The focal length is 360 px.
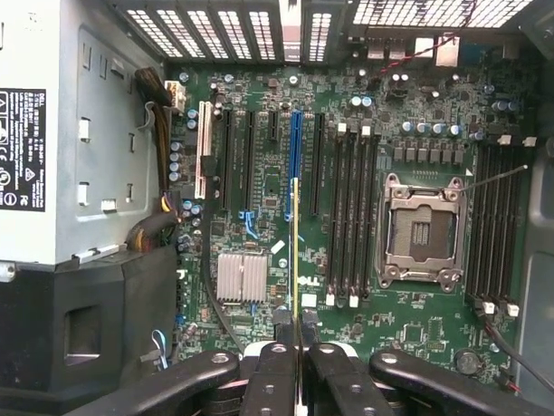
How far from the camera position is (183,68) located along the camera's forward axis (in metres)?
0.325

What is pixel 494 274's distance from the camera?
1.020 feet

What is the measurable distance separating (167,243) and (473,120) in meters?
0.288

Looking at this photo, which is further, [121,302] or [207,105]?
[207,105]

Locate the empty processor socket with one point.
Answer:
[423, 233]

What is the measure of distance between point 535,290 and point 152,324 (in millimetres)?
312

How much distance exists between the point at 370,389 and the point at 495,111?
1.012ft

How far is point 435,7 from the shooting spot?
24.6cm

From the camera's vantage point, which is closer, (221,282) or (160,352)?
(160,352)

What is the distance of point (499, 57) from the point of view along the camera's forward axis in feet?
0.982

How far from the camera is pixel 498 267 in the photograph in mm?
313

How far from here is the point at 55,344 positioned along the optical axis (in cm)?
19.1

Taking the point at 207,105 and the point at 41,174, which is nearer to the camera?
the point at 41,174

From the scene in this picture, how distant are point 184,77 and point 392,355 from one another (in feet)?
0.977

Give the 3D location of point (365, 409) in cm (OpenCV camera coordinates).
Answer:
(1.9, 4.3, 7.5)

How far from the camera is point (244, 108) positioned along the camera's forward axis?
0.323 m

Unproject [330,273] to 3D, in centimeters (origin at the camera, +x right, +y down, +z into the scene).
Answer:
(4.8, 5.9, 32.2)

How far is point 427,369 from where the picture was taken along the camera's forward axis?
3.77 inches

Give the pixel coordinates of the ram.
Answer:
(294,250)
